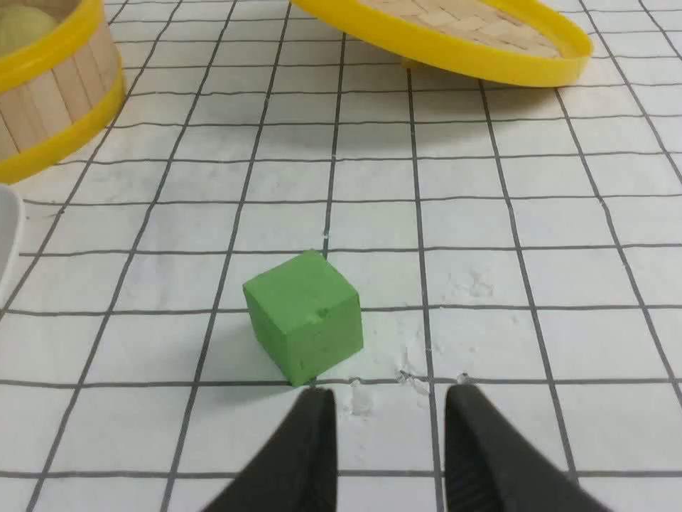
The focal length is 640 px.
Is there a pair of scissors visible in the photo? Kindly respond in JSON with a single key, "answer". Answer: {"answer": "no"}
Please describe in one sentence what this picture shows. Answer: A green cube rests on a white surface marked with a grid of dark lines, with yellow-rimmed objects near the top, part of a white object at the left edge, and two dark gripper fingers at the bottom.
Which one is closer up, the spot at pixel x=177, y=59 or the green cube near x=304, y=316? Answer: Going with the green cube near x=304, y=316.
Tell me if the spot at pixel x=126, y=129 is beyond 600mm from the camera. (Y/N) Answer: N
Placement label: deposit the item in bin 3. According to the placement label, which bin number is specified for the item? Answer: Bin 3
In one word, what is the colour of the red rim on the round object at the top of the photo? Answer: Yellow
